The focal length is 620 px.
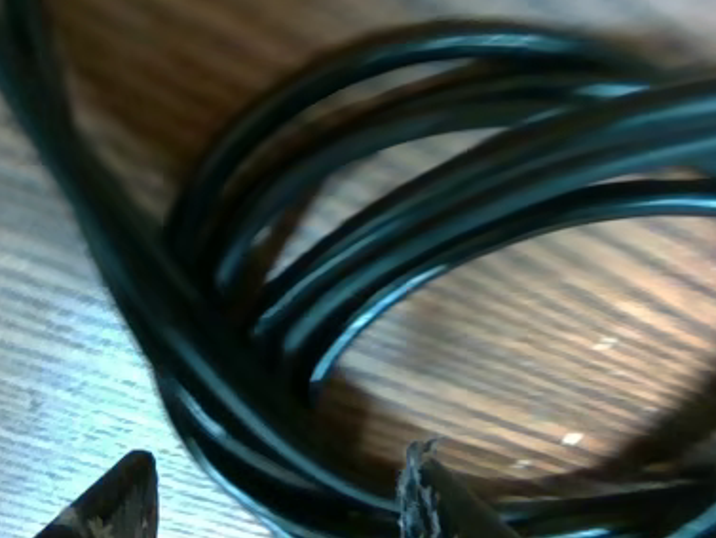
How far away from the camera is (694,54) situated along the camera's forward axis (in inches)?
3.41

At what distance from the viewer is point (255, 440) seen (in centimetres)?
10.2

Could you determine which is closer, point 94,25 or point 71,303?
point 94,25

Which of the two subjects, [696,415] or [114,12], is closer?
[114,12]

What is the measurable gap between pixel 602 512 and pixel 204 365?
8.4 cm

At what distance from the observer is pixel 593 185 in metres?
0.088

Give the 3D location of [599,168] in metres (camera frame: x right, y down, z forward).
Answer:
(0.031, -0.013, 0.083)

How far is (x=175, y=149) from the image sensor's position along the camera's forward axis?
0.084 metres

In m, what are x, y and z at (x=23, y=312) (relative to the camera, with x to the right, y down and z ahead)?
(-0.054, 0.007, 0.094)

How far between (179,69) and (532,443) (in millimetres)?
93

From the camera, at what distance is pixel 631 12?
0.083 meters

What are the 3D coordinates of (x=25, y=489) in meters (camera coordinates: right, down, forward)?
(-0.065, 0.043, 0.115)

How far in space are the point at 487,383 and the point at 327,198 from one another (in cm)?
4.7

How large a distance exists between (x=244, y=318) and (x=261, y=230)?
1.5 centimetres

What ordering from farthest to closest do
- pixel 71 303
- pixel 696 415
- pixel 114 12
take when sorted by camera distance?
pixel 696 415 → pixel 71 303 → pixel 114 12

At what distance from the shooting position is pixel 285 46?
7.9 centimetres

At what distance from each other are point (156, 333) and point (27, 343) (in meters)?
0.025

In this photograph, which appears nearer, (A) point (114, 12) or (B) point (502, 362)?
(A) point (114, 12)

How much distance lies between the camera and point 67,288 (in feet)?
0.305

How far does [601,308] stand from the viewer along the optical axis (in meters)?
0.107

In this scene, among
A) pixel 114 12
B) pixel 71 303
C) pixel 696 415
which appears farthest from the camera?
pixel 696 415

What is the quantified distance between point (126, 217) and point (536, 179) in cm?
5.6

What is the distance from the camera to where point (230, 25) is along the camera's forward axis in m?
0.077
